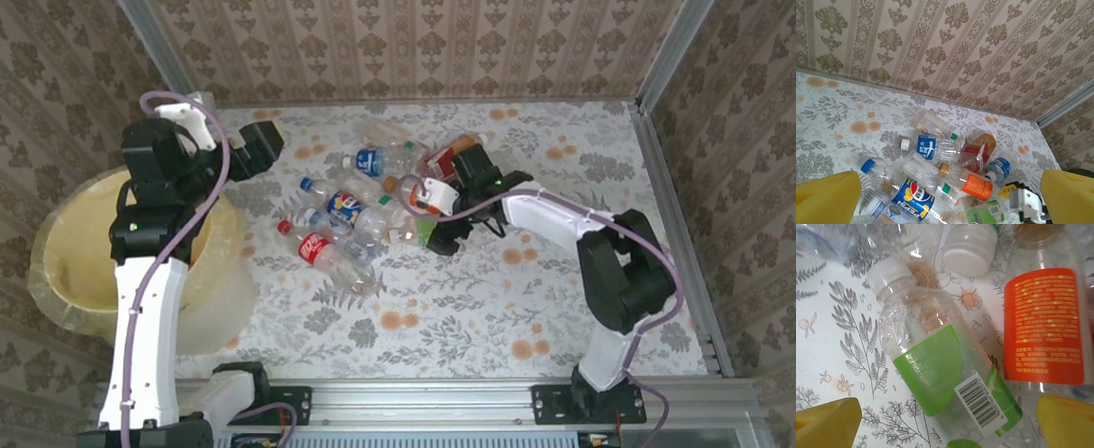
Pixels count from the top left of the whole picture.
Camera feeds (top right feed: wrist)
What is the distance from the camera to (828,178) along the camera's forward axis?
8.2cm

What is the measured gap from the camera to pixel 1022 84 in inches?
29.09

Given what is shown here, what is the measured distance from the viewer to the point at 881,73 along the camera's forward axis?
1.933ft

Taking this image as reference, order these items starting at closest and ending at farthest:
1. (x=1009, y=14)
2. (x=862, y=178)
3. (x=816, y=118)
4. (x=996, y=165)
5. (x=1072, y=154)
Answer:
(x=862, y=178), (x=816, y=118), (x=1009, y=14), (x=996, y=165), (x=1072, y=154)

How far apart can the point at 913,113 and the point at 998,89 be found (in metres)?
0.367

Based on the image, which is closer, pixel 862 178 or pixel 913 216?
pixel 913 216

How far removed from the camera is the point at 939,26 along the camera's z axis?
49.4 cm

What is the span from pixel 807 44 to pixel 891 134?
1.070 ft

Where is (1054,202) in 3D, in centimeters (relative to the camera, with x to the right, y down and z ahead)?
(5.0, 4.2, 8.3)

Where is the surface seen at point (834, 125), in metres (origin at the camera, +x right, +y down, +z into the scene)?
(-0.281, 0.034, 0.452)

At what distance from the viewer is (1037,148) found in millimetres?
805

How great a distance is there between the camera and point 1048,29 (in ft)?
1.811

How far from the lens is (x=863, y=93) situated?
21.70 inches

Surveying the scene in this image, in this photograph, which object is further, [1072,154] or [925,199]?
[1072,154]

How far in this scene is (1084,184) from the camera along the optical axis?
0.237 feet

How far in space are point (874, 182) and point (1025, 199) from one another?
1.066 ft

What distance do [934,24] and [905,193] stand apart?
42.5 cm
